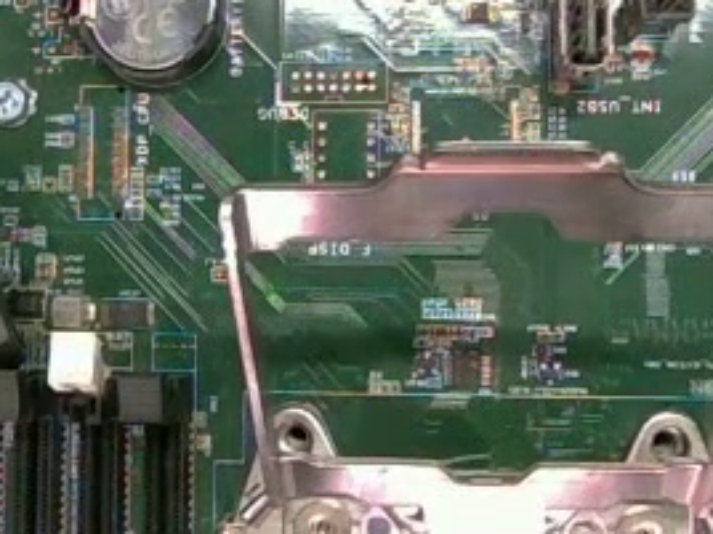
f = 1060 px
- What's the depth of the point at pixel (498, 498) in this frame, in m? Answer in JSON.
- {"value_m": 0.153}
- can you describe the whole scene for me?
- it's a close-up of a green circuit board covered in small electronic parts, thin traces and white printed labels. a shiny metal frame sits over the middle and right side, with a round silver battery-like disc at the top left. there are dark slots with a white latch-like piece at the bottom left.
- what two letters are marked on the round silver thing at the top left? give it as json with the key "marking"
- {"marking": "CE"}
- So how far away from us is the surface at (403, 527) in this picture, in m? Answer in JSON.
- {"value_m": 0.154}
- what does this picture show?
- a close-up of a green computer circuit board with a shiny metal frame on it.
